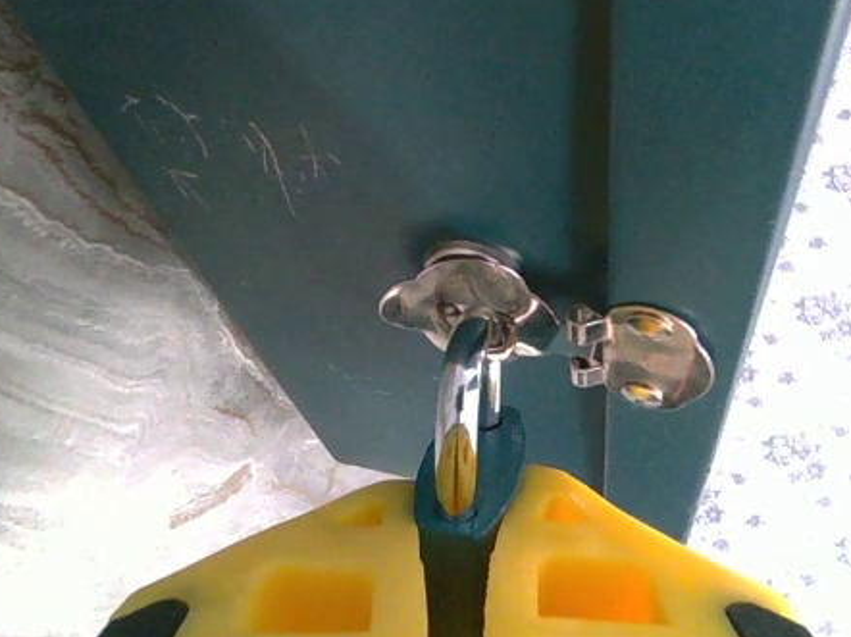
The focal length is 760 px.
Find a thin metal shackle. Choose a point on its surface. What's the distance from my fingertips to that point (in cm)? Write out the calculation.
Where the fingertips would meet: pixel (453, 523), depth ≈ 9.3 cm
Thin metal shackle: pixel (468, 387), depth ≈ 7.8 cm
Forward = object depth - fingertip depth = 7.8 - 9.3 = -1.5 cm
Right of the fingertips ≈ 0.1 cm
Down from the fingertips ≈ -2.0 cm
Total distance = sqrt(forward^2 + right^2 + down^2) = sqrt((-1.5)^2 + 0.1^2 + (-2.0)^2) = 2.5 cm
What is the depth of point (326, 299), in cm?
10.8
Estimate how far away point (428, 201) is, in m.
0.080
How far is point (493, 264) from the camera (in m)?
0.081
